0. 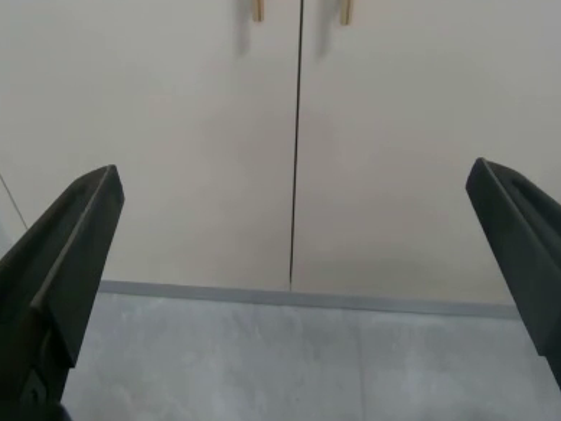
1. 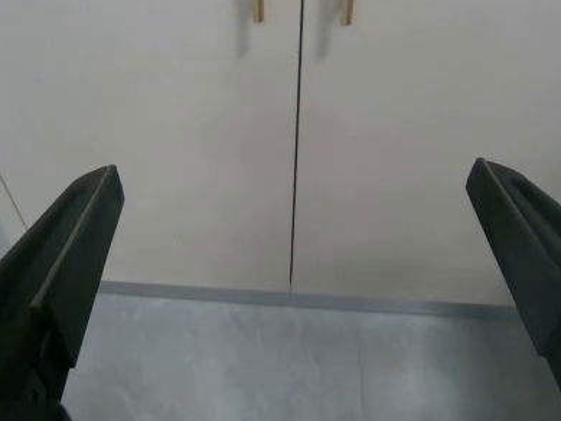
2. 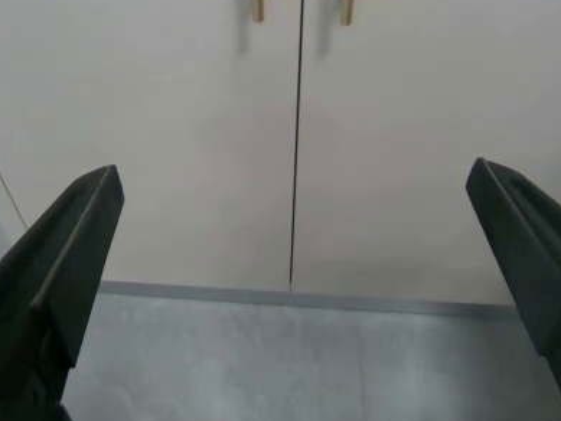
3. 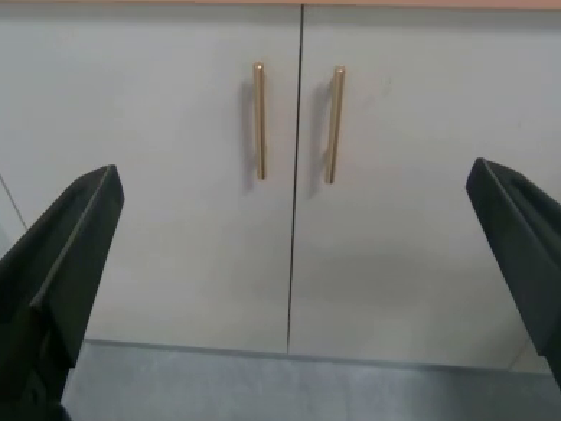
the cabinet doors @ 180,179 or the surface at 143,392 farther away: The surface at 143,392
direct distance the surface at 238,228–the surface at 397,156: 222 mm
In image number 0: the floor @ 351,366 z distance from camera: 731 mm
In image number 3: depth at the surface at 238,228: 609 mm
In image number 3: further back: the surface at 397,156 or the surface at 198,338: The surface at 198,338
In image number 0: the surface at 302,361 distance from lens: 734 mm
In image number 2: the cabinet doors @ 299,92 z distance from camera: 469 mm
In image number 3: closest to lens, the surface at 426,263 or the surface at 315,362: The surface at 426,263
